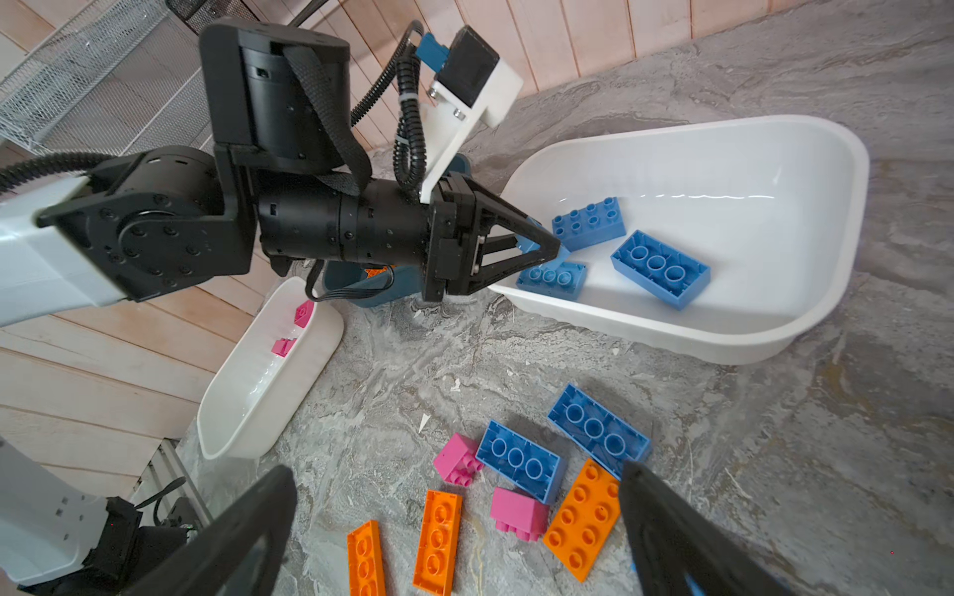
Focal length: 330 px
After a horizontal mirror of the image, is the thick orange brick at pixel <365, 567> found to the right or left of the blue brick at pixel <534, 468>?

right

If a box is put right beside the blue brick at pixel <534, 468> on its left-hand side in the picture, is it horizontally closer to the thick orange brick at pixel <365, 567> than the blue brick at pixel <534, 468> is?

yes

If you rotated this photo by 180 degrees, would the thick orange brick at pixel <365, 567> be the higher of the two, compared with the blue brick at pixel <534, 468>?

yes

